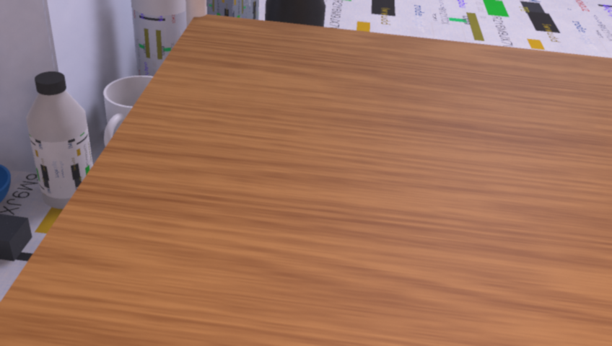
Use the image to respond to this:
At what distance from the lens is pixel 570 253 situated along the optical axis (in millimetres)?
268

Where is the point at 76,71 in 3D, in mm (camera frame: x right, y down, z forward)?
(-274, -121, 773)

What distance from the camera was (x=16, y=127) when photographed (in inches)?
30.03

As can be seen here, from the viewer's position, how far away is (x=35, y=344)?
8.32 inches

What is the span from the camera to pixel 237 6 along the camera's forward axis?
0.97m

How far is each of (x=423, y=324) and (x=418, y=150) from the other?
0.383ft

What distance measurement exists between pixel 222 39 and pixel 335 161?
151 mm

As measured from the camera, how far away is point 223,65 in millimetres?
388

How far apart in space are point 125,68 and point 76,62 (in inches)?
8.00

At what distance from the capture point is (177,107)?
13.53 inches

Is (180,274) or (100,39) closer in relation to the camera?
(180,274)

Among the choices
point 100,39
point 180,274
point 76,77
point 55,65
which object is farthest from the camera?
point 100,39

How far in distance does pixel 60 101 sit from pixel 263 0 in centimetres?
73.3

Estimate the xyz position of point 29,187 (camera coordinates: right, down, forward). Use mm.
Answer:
(-329, 18, 773)

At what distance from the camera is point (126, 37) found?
3.156 ft

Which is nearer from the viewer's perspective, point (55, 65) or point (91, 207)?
point (91, 207)

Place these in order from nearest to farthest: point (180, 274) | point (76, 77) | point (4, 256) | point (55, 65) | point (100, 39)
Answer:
1. point (180, 274)
2. point (4, 256)
3. point (55, 65)
4. point (76, 77)
5. point (100, 39)

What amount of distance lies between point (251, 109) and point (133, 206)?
99mm

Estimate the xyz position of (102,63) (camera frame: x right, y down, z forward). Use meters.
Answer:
(-0.271, -0.145, 0.863)

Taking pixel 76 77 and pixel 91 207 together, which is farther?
pixel 76 77

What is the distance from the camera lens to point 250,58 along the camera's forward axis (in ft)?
1.31

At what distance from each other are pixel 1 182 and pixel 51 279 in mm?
579

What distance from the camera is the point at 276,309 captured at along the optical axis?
0.758 ft
